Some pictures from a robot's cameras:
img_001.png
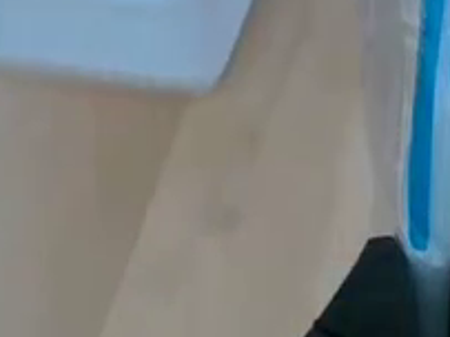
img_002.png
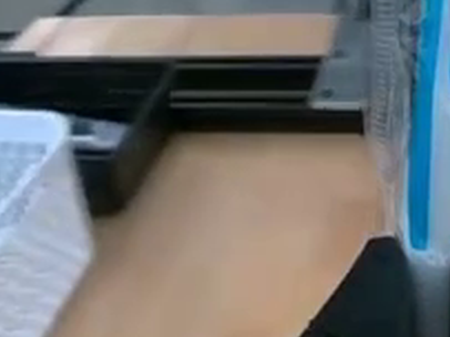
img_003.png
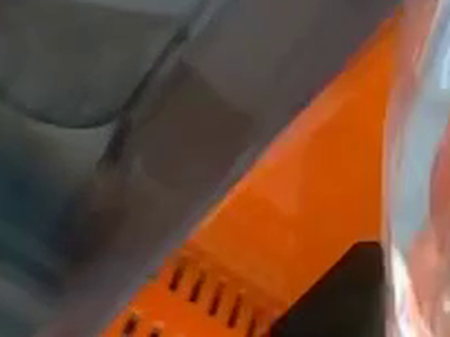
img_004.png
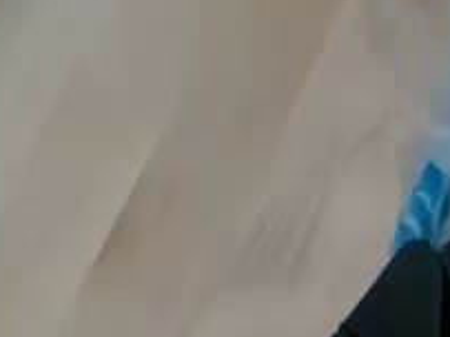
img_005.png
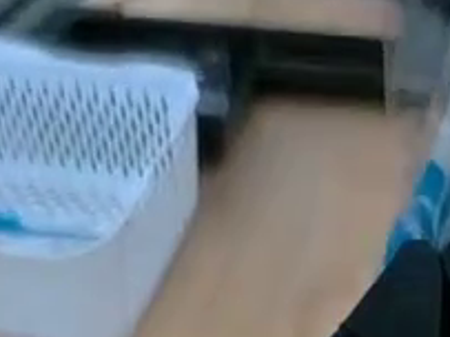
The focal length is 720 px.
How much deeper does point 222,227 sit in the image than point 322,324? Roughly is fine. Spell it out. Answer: sixty-five millimetres
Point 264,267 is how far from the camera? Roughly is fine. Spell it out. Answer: four hundred fifteen millimetres
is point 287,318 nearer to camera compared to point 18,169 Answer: yep
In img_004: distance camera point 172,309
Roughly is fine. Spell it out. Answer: two hundred eighty-eight millimetres
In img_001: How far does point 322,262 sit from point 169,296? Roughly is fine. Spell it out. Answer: seventy-three millimetres
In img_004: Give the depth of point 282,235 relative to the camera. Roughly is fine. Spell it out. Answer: two hundred ninety-one millimetres
